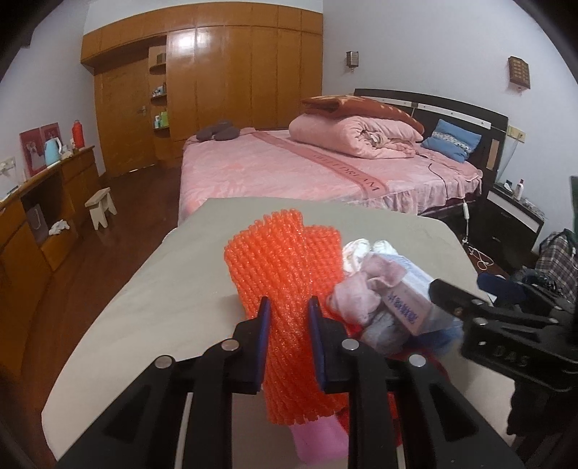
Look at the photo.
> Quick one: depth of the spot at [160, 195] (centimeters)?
Estimated at 192.0 centimeters.
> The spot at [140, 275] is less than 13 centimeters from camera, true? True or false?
false
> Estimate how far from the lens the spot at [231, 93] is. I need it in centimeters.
Roughly 239.6 centimeters.
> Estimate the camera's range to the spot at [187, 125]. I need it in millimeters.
Its depth is about 2410 millimeters.
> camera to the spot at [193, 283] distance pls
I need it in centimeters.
That's 27.1 centimeters.
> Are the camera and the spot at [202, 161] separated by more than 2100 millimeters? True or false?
false
